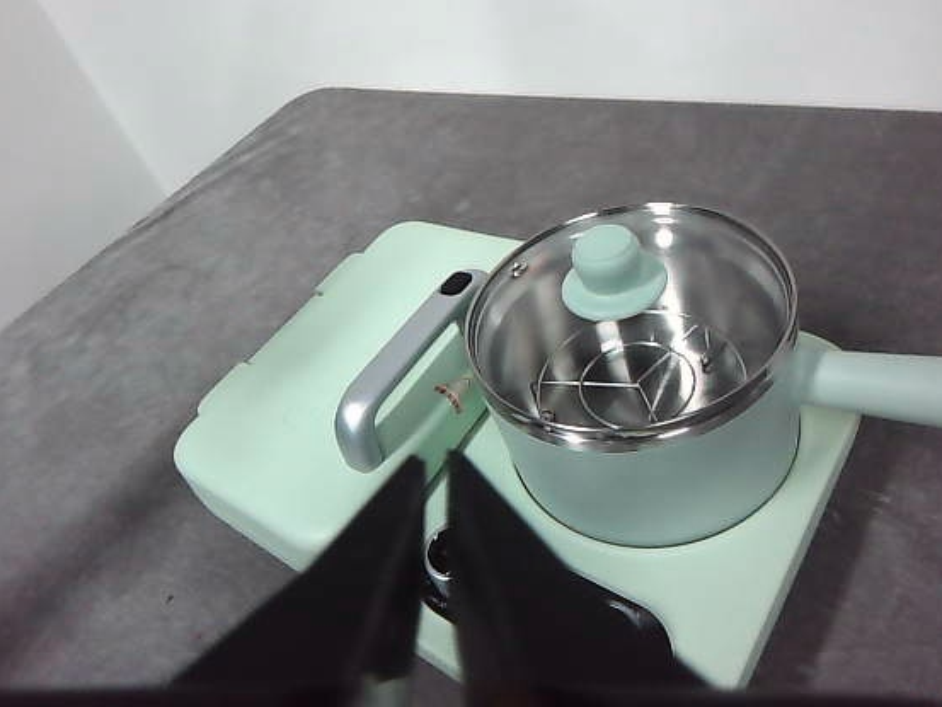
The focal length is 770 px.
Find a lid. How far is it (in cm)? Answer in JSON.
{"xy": [694, 322], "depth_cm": 41.2}
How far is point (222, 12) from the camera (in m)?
1.142
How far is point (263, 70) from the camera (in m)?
1.181
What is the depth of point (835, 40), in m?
0.649
